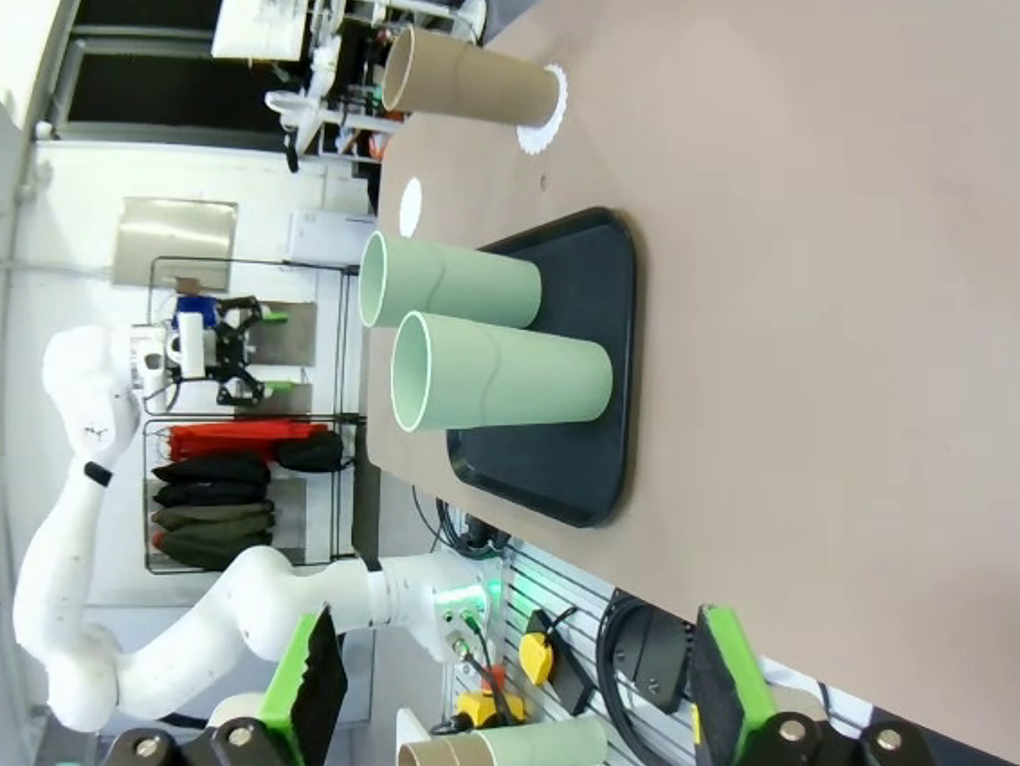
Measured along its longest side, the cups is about 17.4 cm.
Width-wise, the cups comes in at 7.5 cm.
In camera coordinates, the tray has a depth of 50.7 cm.
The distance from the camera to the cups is 45.7 cm.
